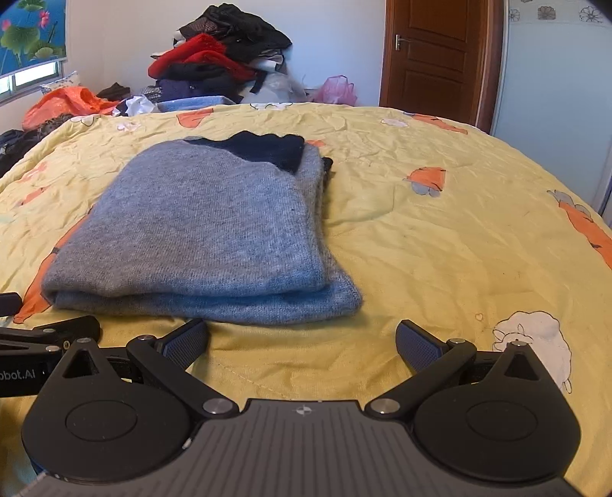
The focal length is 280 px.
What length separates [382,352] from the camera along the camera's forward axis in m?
0.138

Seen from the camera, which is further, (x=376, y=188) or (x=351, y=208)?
(x=376, y=188)

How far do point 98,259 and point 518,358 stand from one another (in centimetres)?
22.4

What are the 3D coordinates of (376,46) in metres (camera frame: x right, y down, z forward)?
(0.588, -1.665, 1.760)

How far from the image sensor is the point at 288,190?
0.181 metres

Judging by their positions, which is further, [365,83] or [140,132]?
[365,83]

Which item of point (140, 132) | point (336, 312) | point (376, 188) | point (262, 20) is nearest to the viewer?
point (336, 312)

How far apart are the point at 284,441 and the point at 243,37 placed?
213.3cm

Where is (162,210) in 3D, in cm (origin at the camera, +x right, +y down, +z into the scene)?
(-10.3, -3.4, 19.0)

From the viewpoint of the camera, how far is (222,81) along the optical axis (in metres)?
1.409

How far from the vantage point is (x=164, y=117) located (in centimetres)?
58.5

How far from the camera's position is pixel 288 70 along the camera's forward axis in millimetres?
1943

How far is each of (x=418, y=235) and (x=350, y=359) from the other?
12.5 centimetres

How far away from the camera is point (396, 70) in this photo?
183.4cm

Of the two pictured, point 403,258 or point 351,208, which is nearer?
point 403,258

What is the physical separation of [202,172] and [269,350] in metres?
0.159

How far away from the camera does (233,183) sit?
213 millimetres

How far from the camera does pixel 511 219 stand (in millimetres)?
240

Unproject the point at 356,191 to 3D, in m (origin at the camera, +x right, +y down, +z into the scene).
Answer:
(0.052, -0.062, 0.268)

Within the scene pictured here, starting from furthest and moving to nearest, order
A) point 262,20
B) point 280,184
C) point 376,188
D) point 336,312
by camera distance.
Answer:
point 262,20 → point 376,188 → point 280,184 → point 336,312

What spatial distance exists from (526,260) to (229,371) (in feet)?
0.787

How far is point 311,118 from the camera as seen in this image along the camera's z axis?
52.1 centimetres

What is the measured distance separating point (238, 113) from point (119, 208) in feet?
1.517
